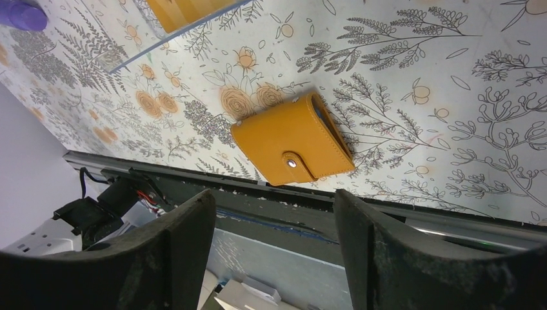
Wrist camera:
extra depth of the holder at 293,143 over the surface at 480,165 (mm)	52
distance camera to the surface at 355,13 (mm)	167
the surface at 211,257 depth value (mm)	697
